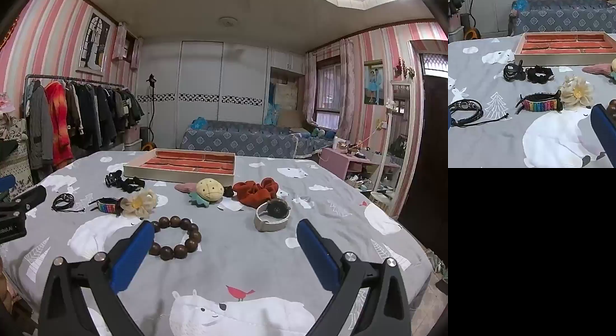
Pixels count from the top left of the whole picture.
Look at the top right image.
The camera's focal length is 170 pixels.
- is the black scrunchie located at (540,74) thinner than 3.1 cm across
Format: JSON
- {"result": false}
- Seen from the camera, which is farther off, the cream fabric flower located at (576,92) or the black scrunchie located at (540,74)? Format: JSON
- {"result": "black scrunchie"}
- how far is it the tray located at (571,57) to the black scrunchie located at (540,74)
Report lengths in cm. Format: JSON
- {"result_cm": 10.0}
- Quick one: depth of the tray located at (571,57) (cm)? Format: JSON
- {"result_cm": 44.6}
